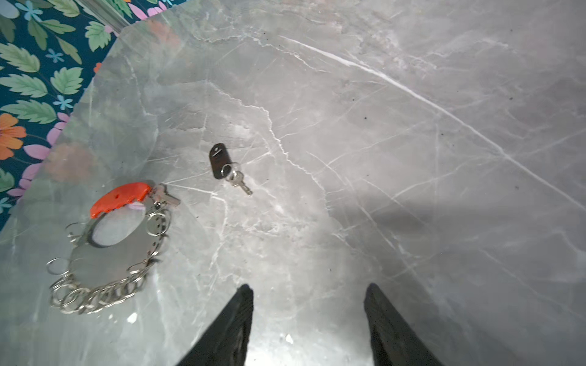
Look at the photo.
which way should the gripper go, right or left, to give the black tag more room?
right

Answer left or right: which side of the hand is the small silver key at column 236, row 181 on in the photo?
left

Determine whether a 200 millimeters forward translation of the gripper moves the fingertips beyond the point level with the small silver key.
yes

